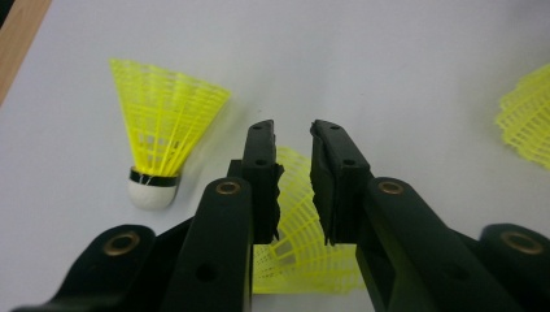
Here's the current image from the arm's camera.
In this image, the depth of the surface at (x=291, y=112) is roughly 17.0 cm.
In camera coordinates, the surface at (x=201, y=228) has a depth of 6.3 cm.
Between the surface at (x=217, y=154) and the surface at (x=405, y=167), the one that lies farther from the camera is the surface at (x=217, y=154).
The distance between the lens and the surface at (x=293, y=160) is 16.3 cm.
